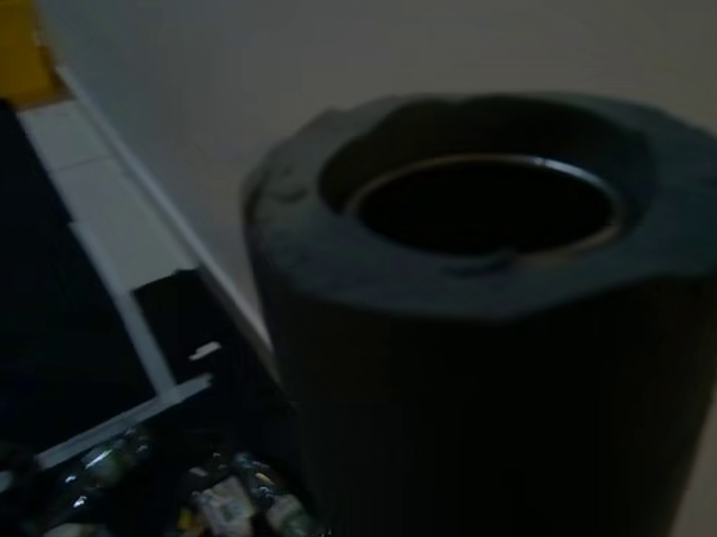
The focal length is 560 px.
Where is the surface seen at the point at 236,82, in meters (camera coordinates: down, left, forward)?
(-0.199, 0.130, 0.617)

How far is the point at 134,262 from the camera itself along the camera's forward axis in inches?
45.93

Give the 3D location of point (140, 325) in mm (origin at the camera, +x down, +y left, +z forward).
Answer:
(105, 394, 1044)

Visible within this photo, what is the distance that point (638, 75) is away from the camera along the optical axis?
24.8 centimetres

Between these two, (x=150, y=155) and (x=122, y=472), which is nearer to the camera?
(x=122, y=472)

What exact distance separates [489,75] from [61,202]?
1237 mm

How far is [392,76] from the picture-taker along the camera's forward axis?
39.3 centimetres

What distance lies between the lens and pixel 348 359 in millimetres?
62

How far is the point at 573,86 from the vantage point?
0.28 m

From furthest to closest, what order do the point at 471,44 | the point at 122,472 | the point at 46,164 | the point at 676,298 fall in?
the point at 46,164
the point at 122,472
the point at 471,44
the point at 676,298

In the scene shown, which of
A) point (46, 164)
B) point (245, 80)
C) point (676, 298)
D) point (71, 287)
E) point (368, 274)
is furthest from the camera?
point (46, 164)

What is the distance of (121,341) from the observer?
1.02 m

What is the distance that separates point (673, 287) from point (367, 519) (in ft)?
0.18

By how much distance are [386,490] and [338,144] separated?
5.3 cm

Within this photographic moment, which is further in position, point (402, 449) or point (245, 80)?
point (245, 80)

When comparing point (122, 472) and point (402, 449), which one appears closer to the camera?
point (402, 449)

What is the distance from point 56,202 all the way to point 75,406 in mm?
579

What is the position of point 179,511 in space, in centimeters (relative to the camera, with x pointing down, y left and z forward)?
(34.0, 24.9, 79.2)

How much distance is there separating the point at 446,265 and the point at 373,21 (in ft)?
1.20

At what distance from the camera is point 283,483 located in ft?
2.58

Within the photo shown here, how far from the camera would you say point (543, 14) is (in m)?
0.28

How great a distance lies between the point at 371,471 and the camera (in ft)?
0.23

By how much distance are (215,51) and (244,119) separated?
2.98 inches
